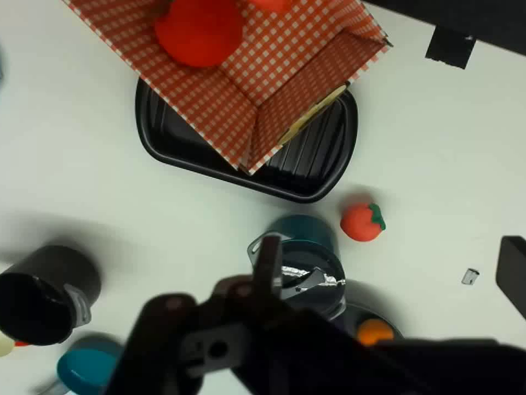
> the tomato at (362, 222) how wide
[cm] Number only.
5.4
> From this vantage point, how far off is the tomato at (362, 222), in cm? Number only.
50.6
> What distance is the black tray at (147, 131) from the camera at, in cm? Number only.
48.0
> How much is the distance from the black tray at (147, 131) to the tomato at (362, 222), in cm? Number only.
28.4
